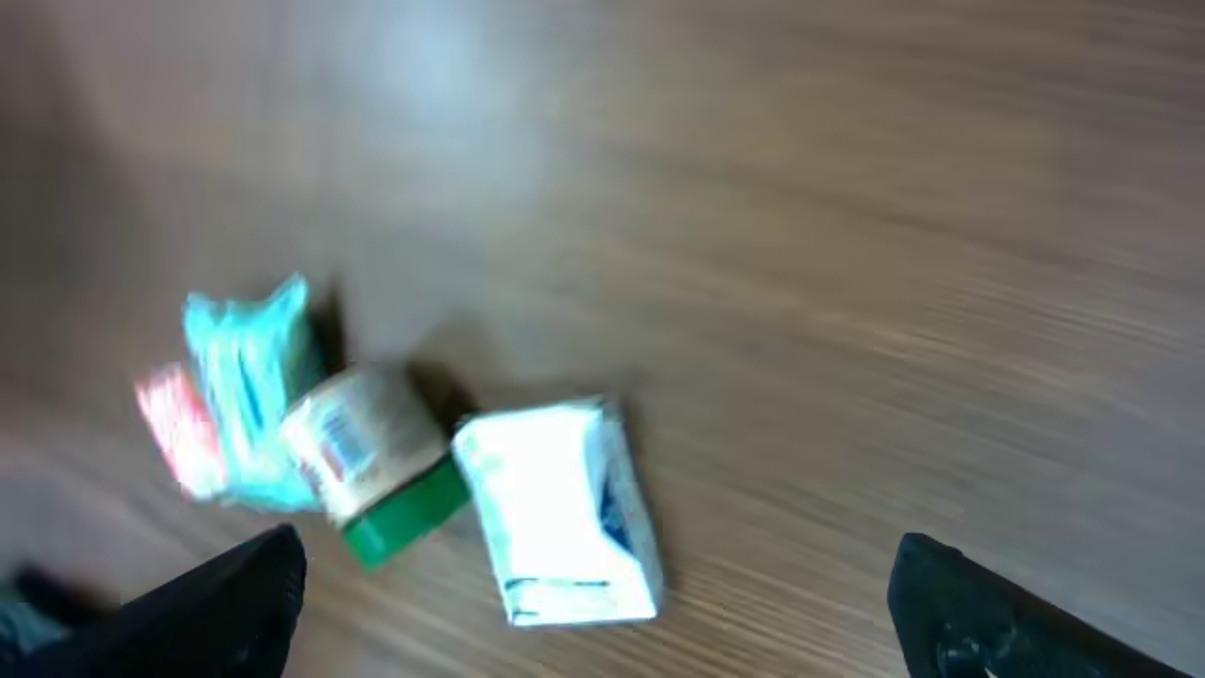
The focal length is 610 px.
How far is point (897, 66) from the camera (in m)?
0.236
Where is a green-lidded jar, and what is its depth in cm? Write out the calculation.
Location: (366, 441)
Edges: (325, 382), (426, 534)
Apparent size = sqrt((426 - 325)^2 + (534 - 382)^2) = 182 px
Real size ≈ 8.6 cm
Distance from the camera = focal length * real size / apparent size = 610 * 8.6 / 182 = 28.8 cm
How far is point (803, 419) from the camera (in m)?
0.271
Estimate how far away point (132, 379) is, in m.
0.404
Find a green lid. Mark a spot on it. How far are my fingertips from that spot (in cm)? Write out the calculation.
Where the fingertips would meet: at (595, 561), depth ≈ 9.5 cm
Green lid: at (407, 515), depth ≈ 28.2 cm
Ahead = object depth - fingertip depth = 28.2 - 9.5 = 18.7 cm
Right of the fingertips ≈ -8.8 cm
Down from the fingertips ≈ 4.8 cm
Straight-line distance = sqrt(ahead^2 + right^2 + down^2) = sqrt(18.7^2 + (-8.8)^2 + 4.8^2) = 21.2 cm
